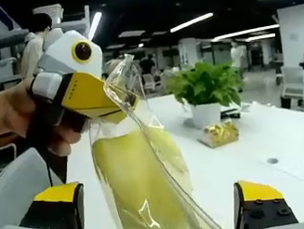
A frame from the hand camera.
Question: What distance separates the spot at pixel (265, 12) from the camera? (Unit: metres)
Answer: 4.321 m

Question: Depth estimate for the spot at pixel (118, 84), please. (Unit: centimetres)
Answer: 11.4 cm

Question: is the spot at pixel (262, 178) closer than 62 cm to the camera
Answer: yep

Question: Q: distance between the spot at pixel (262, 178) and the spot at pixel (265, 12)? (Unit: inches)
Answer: 223.8 in

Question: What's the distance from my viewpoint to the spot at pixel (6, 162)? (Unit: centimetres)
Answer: 162.9 cm

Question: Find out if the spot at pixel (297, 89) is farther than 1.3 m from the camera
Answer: yep

